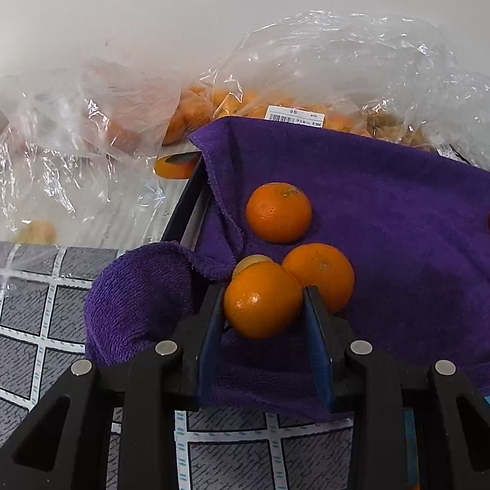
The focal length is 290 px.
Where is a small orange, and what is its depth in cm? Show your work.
Position in the image: (279, 211)
Opposite edges: (245, 213), (311, 213)
Size in the image = 311 - 245 = 66 px
Physical size ≈ 4.1 cm
Depth = focal length * physical size / size in the image = 290 * 4.1 / 66 = 18.0 cm
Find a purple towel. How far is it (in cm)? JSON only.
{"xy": [407, 215], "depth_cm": 21.4}
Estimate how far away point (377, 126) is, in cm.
28.4
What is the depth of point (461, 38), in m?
0.272
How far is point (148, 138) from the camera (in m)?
0.201
